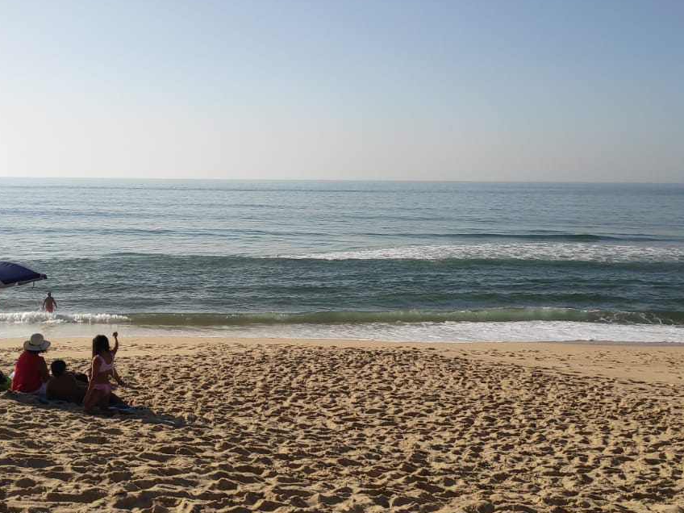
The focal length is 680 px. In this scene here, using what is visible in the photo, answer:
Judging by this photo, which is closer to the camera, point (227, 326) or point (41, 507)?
point (41, 507)

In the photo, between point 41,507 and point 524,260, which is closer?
point 41,507

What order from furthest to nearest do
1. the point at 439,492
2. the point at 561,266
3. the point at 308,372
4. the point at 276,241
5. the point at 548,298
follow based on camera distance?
the point at 276,241 > the point at 561,266 > the point at 548,298 > the point at 308,372 > the point at 439,492

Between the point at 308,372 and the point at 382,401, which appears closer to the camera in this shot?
the point at 382,401

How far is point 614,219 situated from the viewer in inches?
2716

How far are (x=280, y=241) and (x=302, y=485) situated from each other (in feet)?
138

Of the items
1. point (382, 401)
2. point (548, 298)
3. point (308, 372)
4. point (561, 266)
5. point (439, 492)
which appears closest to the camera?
point (439, 492)

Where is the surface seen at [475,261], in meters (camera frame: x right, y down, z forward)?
(7.47, 0.27, 37.86)

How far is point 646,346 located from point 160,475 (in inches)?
694

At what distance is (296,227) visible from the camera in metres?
58.6

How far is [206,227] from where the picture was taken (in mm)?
55690

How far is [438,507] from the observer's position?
615 cm

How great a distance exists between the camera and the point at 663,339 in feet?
71.7

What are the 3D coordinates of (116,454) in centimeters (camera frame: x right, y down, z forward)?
(-228, 200, 698)

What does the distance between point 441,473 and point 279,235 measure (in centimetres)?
4571

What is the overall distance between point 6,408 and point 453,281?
1006 inches

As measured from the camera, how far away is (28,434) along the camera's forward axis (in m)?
7.43

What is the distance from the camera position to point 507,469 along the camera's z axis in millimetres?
7502

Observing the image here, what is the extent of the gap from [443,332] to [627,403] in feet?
36.3

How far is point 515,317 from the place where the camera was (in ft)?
81.7

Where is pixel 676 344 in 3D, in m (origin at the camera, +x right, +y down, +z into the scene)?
(10.28, 2.67, 20.96)

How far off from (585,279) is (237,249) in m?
20.9

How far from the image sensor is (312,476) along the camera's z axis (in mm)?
6802
